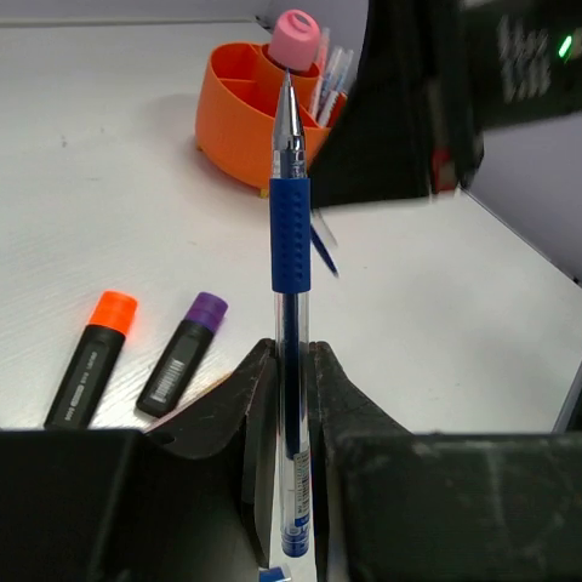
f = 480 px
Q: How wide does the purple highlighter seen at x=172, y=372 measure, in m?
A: 0.025 m
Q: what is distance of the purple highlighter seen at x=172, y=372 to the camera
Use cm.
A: 32.1 cm
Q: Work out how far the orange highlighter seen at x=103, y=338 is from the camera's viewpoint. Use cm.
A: 31.3 cm
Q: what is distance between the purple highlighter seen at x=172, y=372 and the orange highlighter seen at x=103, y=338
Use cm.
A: 5.0 cm
